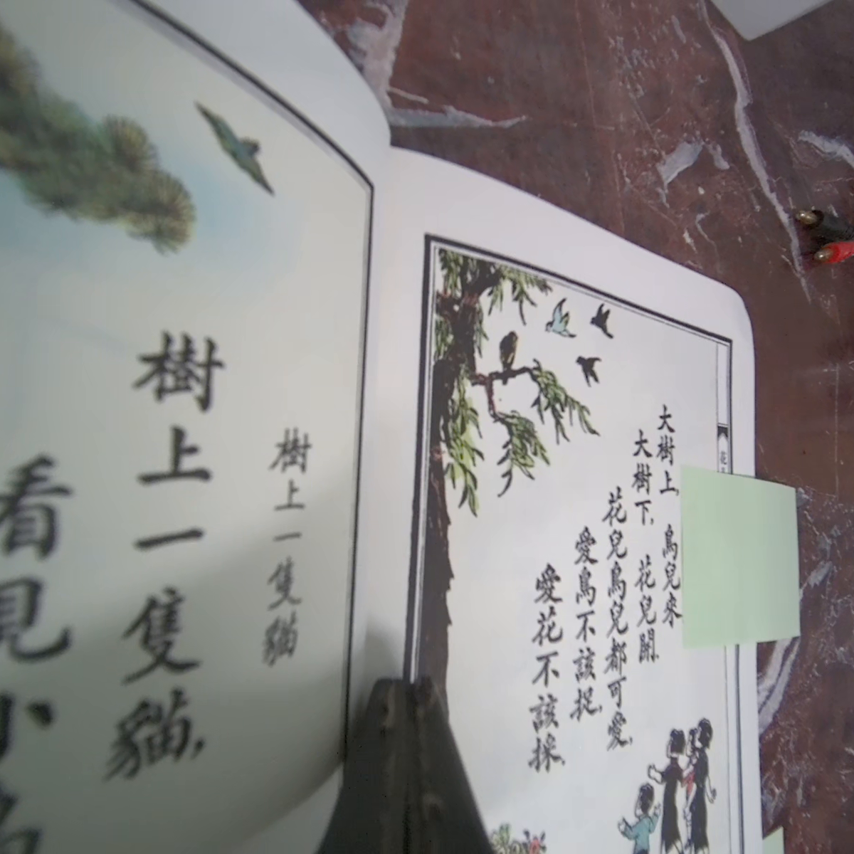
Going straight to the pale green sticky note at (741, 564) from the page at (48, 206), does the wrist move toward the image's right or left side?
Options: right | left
right
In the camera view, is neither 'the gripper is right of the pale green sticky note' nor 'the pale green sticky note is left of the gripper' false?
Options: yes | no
no
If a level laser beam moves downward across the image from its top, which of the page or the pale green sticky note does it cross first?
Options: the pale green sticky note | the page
the page
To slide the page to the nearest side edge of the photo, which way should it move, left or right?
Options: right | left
left
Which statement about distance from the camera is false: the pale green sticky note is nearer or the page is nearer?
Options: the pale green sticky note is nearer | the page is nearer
the pale green sticky note is nearer
